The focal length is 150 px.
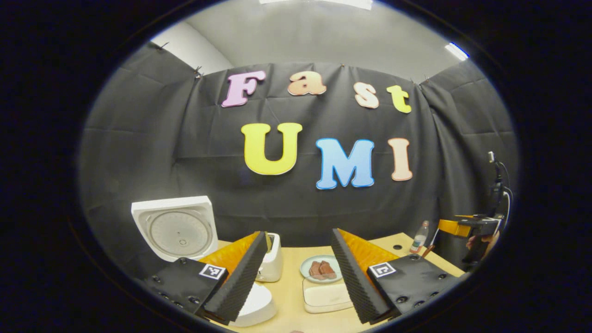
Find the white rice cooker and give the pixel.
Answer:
(253,305)

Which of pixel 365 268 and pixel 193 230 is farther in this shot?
pixel 193 230

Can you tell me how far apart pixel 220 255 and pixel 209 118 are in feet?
3.27

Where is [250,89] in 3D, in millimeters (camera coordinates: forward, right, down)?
(820, -307, -609)

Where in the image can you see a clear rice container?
[326,296]

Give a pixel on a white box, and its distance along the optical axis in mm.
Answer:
(273, 265), 439 mm

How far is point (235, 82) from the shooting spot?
0.82 metres

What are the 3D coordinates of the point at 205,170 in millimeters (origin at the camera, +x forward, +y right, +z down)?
(788, -563, 10)

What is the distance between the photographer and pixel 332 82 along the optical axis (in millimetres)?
799

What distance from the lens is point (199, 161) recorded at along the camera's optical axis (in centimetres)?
78.6

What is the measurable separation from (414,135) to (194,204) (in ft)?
4.17

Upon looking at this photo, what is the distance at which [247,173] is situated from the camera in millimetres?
804

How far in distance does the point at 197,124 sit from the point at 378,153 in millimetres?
1194

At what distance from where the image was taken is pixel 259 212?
809 mm

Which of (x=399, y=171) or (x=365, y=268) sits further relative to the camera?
(x=399, y=171)

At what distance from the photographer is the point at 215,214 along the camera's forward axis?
0.79 m

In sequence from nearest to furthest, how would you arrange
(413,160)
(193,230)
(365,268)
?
1. (365,268)
2. (193,230)
3. (413,160)

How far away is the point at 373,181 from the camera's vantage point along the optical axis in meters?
0.80

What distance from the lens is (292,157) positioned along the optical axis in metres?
0.81

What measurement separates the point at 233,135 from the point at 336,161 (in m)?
0.62
